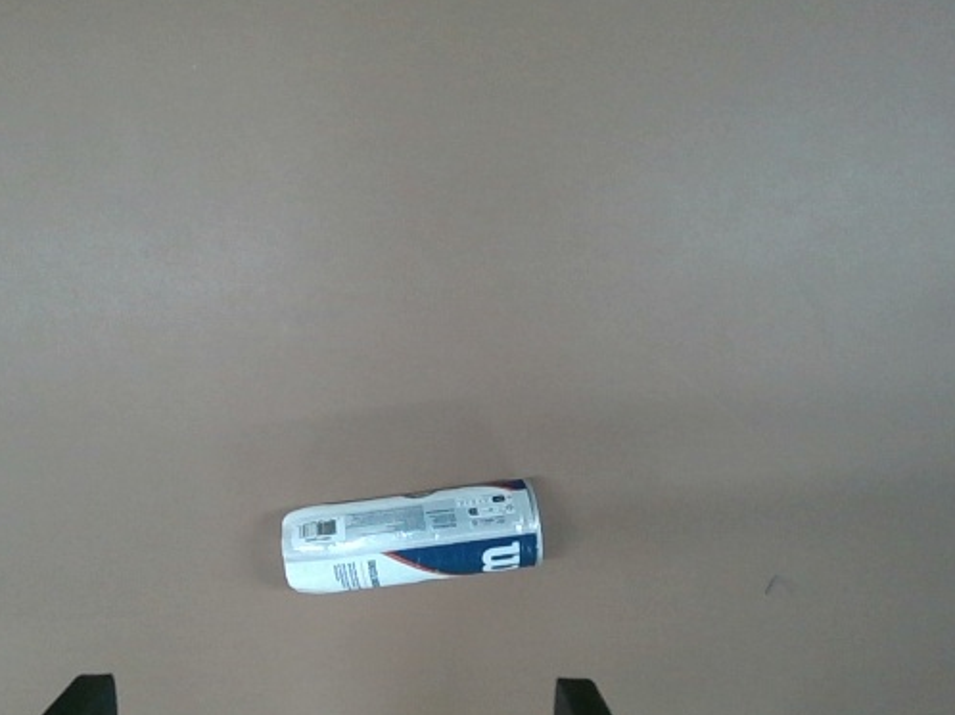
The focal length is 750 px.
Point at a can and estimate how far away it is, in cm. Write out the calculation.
Location: (476, 528)
Opposite edges: (282, 555), (539, 521)
Size in pixels = √((539 − 282)² + (555 − 521)²) = 259 px
Actual size ≈ 20.7 cm
Distance from the camera = focal length × actual size ÷ size in pixels = 750 × 20.7 ÷ 259 = 59.9 cm
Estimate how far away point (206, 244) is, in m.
0.632
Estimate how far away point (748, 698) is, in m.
0.691
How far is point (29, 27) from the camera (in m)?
0.607
